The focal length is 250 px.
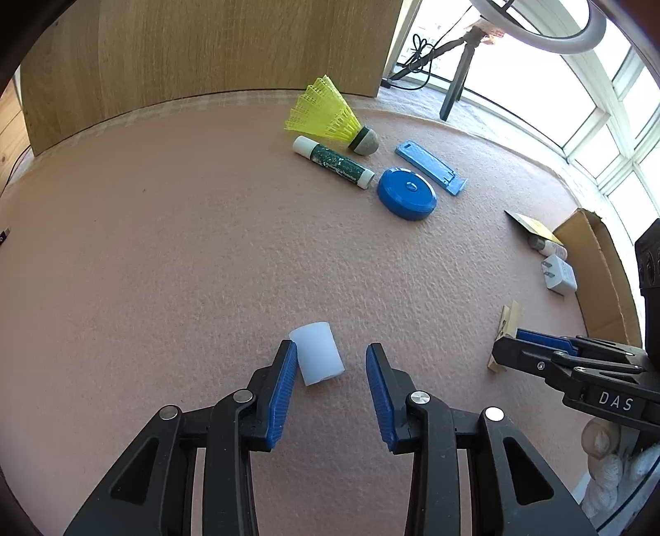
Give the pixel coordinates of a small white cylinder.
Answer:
(316, 353)

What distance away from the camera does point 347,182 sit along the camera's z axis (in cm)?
19.0

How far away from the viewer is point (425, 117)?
295 millimetres

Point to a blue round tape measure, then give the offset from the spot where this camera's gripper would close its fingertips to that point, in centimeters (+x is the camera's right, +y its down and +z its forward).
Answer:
(408, 192), offset (5.9, -10.3, 5.1)

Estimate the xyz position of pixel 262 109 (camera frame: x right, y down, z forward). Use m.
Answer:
(-0.074, -0.181, 0.218)

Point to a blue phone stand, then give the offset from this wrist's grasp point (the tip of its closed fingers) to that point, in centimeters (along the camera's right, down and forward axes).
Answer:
(431,166), offset (10.0, -14.9, 9.1)

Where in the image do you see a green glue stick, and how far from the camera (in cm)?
(334, 163), 18.1 cm

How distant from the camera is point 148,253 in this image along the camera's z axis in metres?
0.13

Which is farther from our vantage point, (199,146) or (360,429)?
(199,146)

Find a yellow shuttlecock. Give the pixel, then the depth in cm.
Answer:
(330, 115), 17.7 cm

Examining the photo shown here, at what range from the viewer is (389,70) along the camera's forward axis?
321 millimetres

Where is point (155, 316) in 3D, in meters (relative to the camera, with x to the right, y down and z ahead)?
(-0.101, 0.020, 0.119)

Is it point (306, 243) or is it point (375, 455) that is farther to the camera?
point (306, 243)

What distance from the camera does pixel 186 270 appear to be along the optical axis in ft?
0.44

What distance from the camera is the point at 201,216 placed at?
0.15m

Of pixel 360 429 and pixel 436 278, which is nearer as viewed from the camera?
pixel 360 429

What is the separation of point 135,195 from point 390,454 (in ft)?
0.82

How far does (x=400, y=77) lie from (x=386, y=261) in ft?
1.30

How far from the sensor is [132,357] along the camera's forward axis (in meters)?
0.10

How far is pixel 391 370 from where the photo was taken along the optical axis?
0.310 feet

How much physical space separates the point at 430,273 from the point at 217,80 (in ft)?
1.04

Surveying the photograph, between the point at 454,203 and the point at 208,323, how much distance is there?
22.4cm
